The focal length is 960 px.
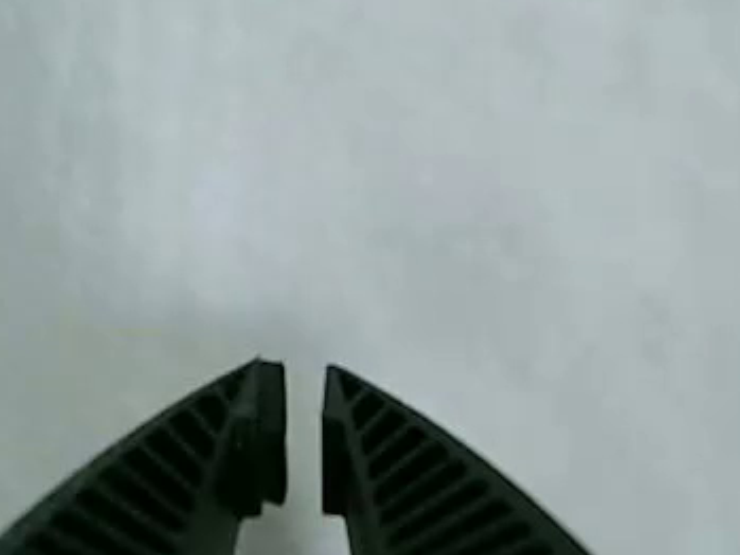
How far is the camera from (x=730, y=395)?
136mm

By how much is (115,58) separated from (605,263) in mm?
86

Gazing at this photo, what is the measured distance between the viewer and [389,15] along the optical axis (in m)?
0.150

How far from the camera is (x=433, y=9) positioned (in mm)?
148

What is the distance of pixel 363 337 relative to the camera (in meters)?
0.147

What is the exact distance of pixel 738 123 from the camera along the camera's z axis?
0.139m

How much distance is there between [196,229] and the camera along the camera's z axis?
0.154 meters

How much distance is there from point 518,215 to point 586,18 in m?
0.031

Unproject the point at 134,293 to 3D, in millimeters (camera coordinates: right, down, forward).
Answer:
(-39, 3, 155)

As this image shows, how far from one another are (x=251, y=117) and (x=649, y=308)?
68 mm

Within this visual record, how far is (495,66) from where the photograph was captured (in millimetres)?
146

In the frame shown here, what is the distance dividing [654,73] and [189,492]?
0.089m

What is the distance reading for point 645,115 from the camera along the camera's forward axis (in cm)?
14.1

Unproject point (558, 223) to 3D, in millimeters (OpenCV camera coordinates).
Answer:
(28, -8, 142)

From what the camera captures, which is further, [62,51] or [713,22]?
[62,51]

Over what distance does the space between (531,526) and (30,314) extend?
0.097m

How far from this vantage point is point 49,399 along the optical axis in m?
0.157

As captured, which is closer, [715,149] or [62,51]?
[715,149]

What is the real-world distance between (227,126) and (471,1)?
0.043 meters

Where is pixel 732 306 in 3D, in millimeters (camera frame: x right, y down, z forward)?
(51, 4, 137)
